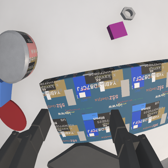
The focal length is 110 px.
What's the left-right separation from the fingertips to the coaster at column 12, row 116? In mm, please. 163 mm left
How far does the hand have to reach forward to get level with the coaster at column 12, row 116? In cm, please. approx. 5.6 cm
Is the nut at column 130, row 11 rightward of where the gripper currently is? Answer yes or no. yes
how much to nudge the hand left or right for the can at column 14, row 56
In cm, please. 9.5 cm left
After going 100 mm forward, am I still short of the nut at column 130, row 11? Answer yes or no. no
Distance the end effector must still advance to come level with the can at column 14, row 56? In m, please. approx. 0.026 m
